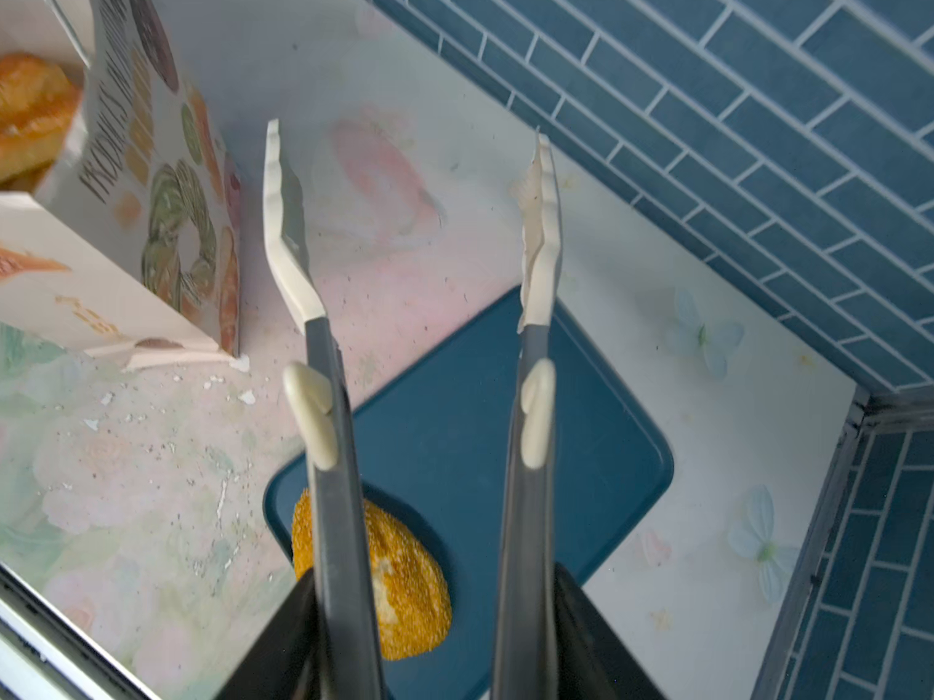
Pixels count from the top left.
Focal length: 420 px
### Which is true of the paper bag at [100, 262] compared with the blue tray at [432, 427]: it is farther from the camera, or it is closer to the camera?
closer

### Which side of the frame should the paper bag at [100, 262] be slid toward to align with the gripper?
right

### Is the paper bag at [100, 262] positioned on the right or on the left of the blue tray at [432, 427], as seen in the image?
left

### To bring the blue tray at [432, 427] over to the paper bag at [100, 262], does the robot need to move it down or up in the image?
up

